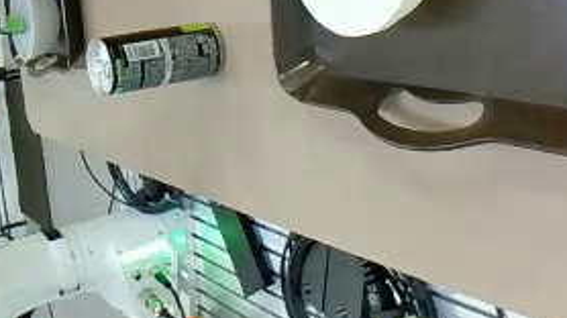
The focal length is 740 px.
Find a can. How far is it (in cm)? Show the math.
Location: (141, 60)
Opposite edges: (88, 70), (222, 47)
Apparent size = sqrt((222 - 88)**2 + (70 - 47)**2) = 136 px
True size ~ 12.3 cm
Distance = focal length * true size / apparent size = 740 * 12.3 / 136 = 66.9 cm
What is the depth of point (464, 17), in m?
0.418
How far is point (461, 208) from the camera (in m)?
0.451
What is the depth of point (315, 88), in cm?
53.0
